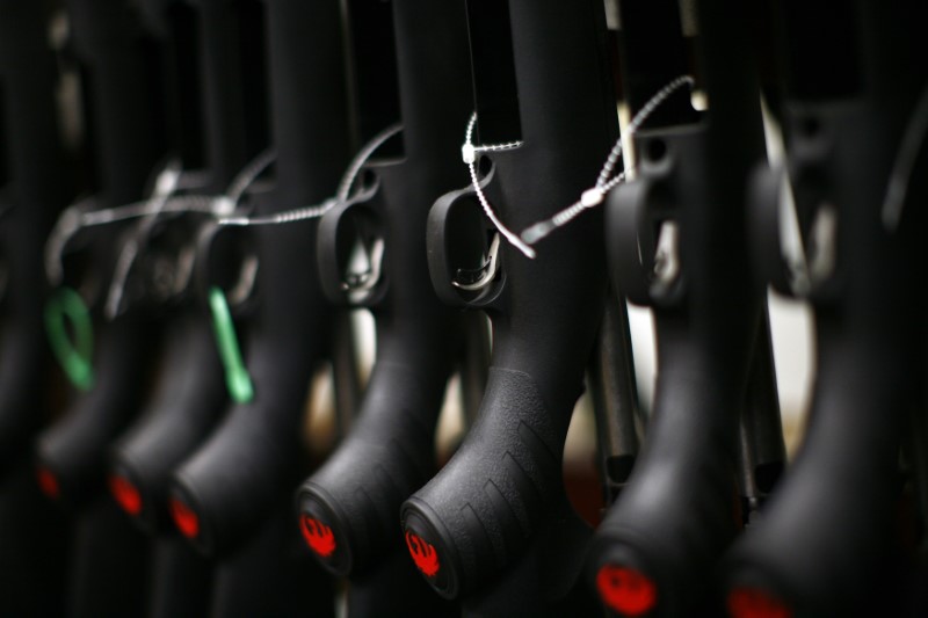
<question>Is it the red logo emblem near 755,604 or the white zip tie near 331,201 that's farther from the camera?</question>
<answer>The white zip tie.</answer>
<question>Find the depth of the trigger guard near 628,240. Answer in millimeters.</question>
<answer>667 mm.</answer>
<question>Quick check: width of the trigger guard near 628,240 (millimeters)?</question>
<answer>12 mm.</answer>
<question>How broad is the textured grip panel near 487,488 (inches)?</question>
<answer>1.8 in.</answer>
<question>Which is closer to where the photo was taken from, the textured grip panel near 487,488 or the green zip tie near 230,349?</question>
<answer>The textured grip panel.</answer>
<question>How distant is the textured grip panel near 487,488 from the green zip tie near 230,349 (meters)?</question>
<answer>0.217 m.</answer>
